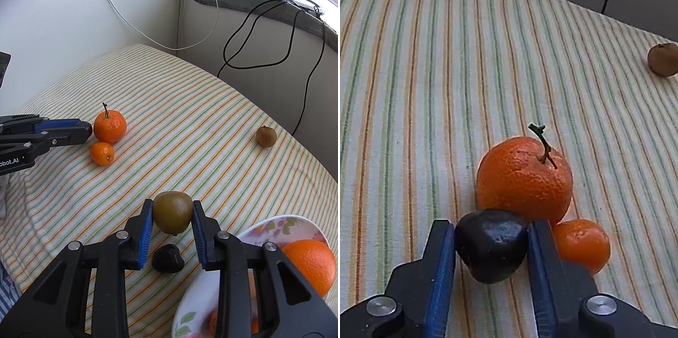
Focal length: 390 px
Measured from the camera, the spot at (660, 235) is 17.8 cm away.
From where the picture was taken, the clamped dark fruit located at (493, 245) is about 11.7 cm away.
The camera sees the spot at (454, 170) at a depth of 15.6 cm.
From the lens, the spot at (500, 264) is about 11.8 cm away.
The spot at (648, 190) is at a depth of 19.4 cm.
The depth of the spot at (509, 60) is 21.2 cm.
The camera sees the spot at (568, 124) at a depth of 19.9 cm.
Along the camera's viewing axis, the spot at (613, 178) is 18.9 cm out.
